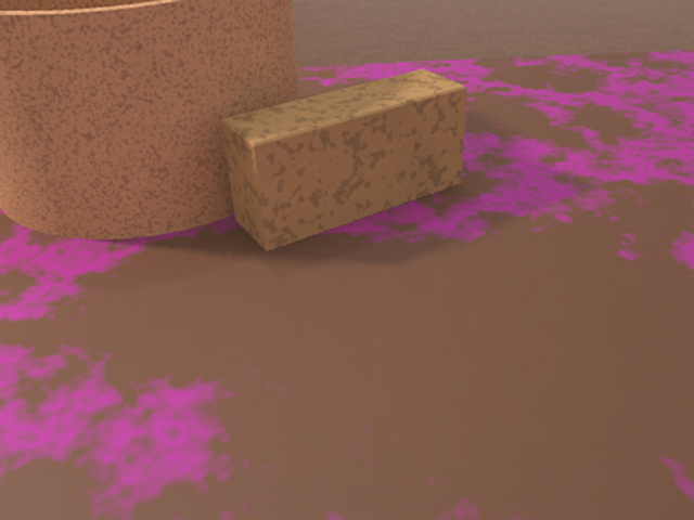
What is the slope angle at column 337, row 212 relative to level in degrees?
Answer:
90
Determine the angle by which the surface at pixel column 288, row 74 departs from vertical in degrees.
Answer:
0
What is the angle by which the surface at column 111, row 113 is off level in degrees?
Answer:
90
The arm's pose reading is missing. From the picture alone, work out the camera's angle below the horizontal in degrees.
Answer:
34
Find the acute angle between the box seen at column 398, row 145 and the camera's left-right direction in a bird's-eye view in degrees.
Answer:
32
